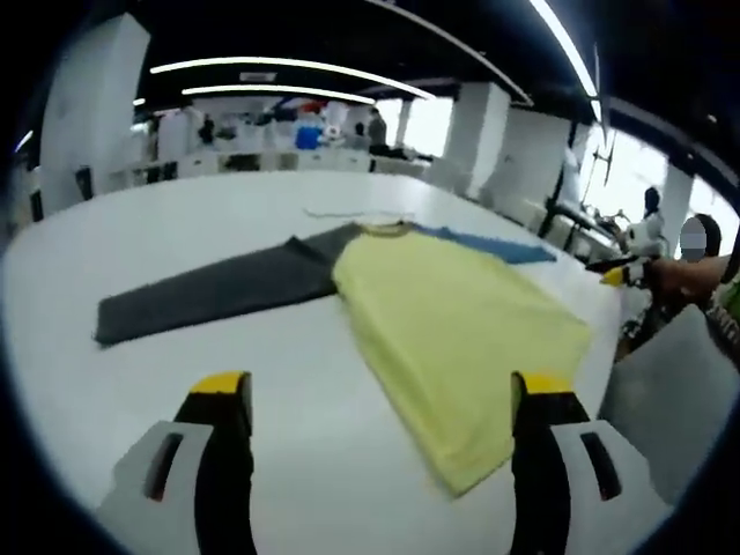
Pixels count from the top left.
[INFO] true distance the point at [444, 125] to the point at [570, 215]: 4.94 metres.
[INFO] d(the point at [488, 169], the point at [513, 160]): 0.75 metres.
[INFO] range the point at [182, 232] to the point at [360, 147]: 4.22 metres.
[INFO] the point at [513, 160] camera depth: 4.11 metres.
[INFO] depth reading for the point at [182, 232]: 0.35 metres.
